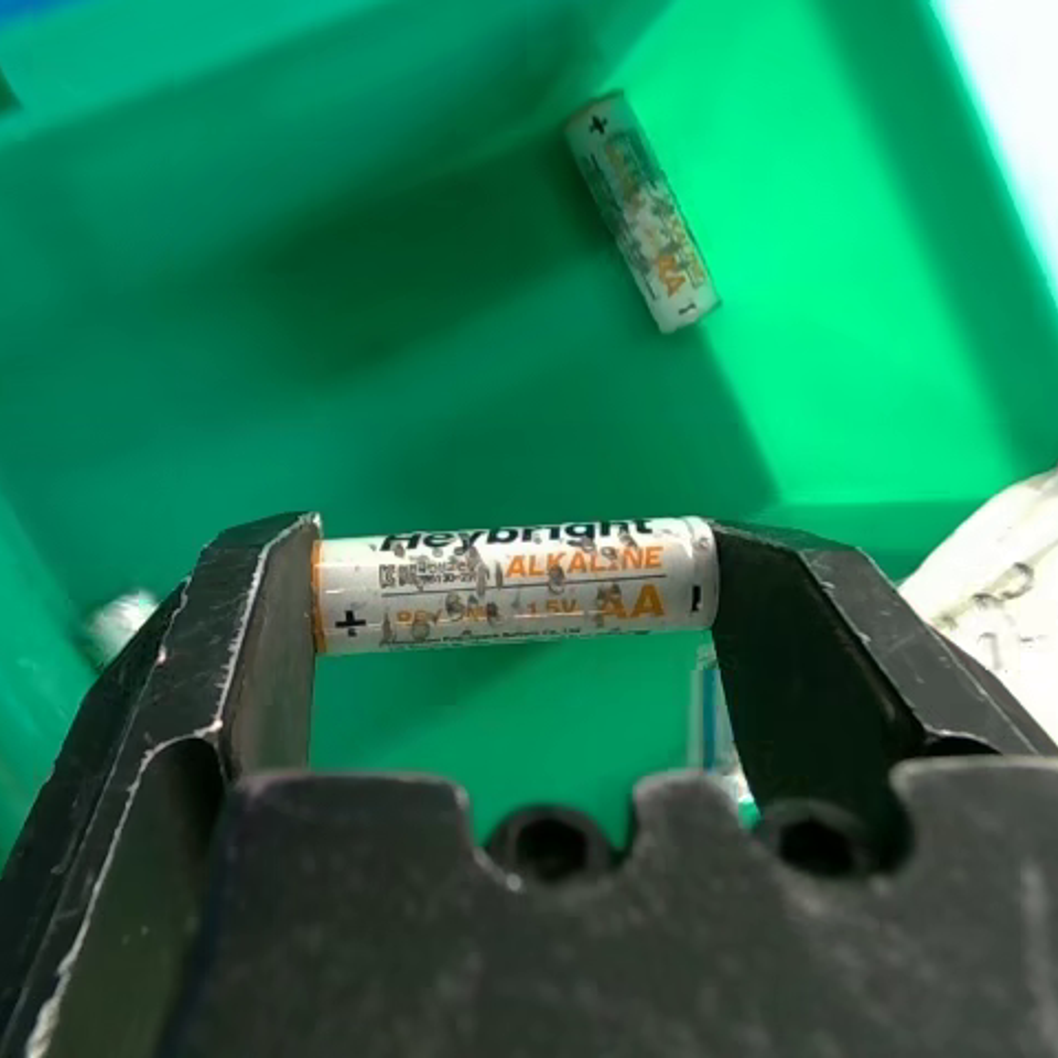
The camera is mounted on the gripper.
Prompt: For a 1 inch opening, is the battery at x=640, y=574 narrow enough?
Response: Yes

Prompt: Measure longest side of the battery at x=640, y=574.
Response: 1.8 inches

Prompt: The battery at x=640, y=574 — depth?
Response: 3.9 inches

